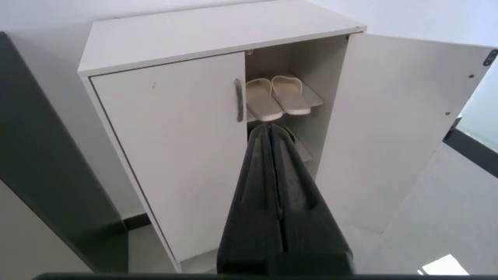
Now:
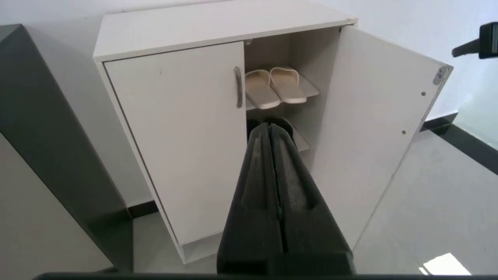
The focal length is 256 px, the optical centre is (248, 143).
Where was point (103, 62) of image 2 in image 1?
[90, 77]
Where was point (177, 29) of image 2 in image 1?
[173, 38]
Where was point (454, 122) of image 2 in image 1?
[457, 127]
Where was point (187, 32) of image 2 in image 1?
[183, 41]
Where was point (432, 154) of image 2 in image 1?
[435, 160]
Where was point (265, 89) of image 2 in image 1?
[267, 98]
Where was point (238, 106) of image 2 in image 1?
[239, 120]
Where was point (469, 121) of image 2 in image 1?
[473, 126]
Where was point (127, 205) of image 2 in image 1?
[121, 217]
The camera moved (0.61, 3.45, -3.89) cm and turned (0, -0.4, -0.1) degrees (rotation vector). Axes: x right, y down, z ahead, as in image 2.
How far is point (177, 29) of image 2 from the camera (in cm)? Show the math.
In image 1: (173, 38)
Lens distortion: small
With the camera's turn undone = (173, 38) rotated by (0, 0.4, 0.1) degrees = (175, 38)
Disparity in y = 38 − 29 = 9 px, too small to triangulate
Depth ≈ 51.9 cm
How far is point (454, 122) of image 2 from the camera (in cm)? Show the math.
In image 1: (457, 127)
Lens distortion: small
With the camera's turn undone = (457, 127) rotated by (0, 0.4, 0.1) degrees = (460, 127)
Disparity in x = 460 − 454 = 6 px, too small to triangulate
Depth ≈ 167.1 cm
